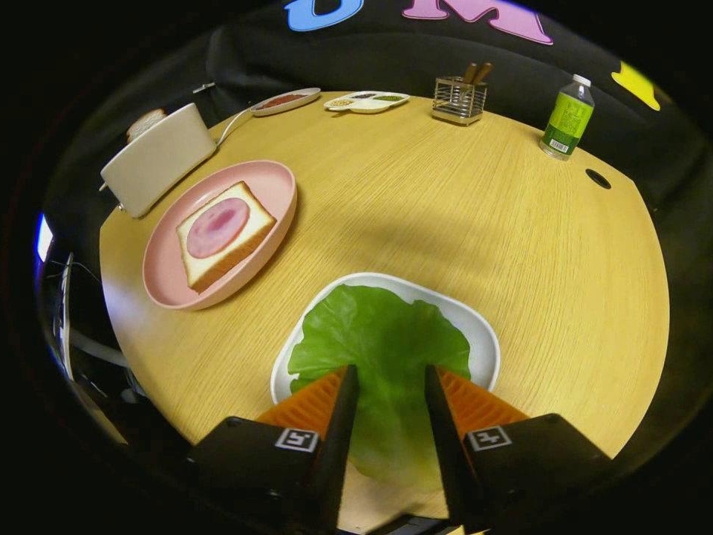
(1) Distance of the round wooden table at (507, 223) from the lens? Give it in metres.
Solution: 0.204 m
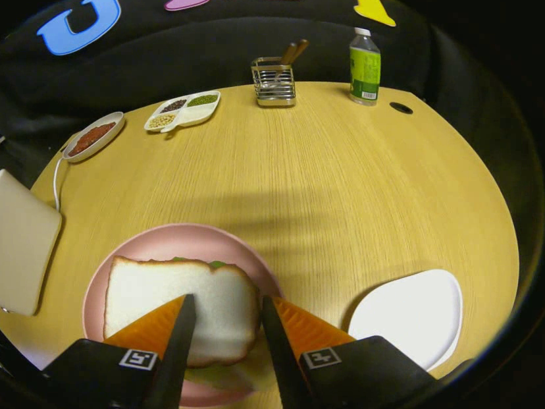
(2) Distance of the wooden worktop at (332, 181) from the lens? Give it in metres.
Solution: 0.254 m
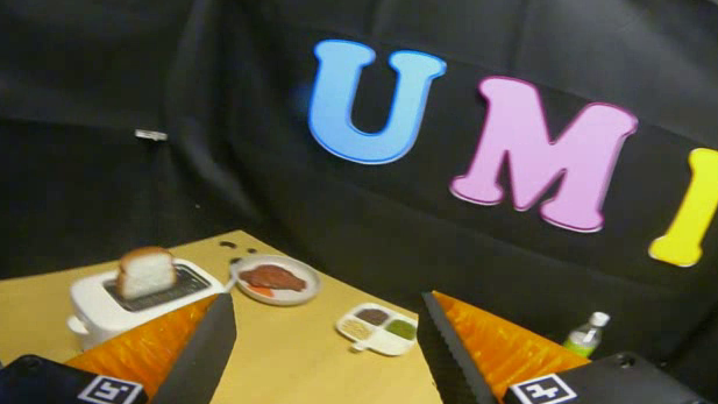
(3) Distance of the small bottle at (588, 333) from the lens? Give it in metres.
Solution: 0.552 m
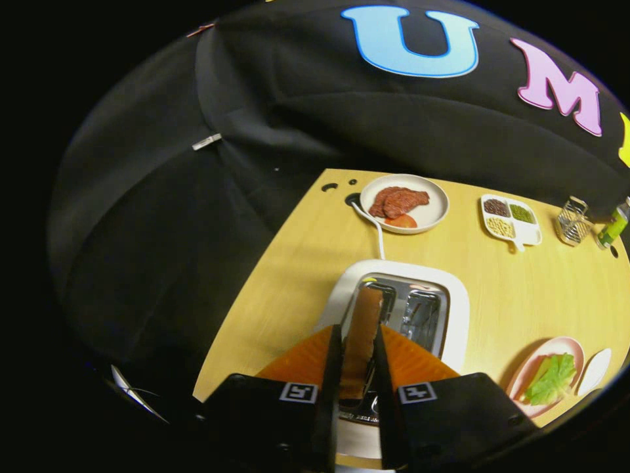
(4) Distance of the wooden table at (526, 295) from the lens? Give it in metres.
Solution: 0.221 m
